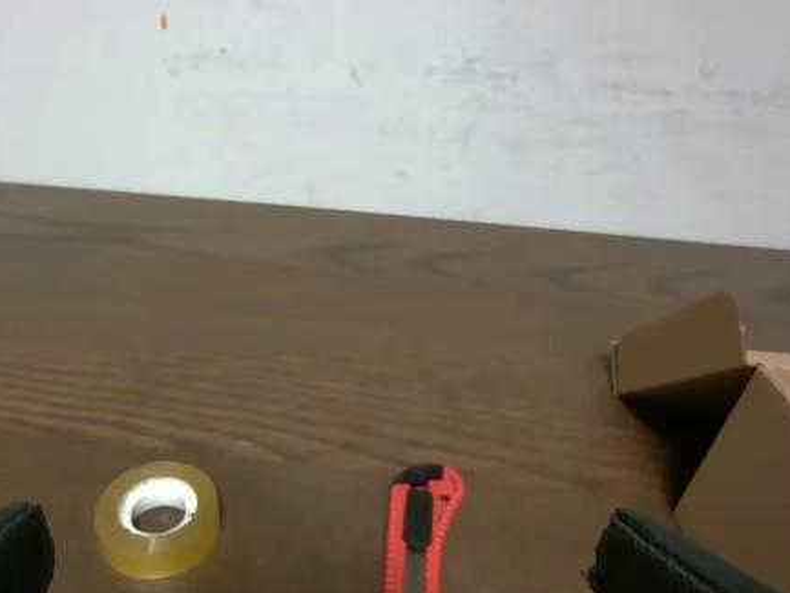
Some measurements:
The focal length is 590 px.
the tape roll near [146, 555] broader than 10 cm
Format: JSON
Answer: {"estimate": false}
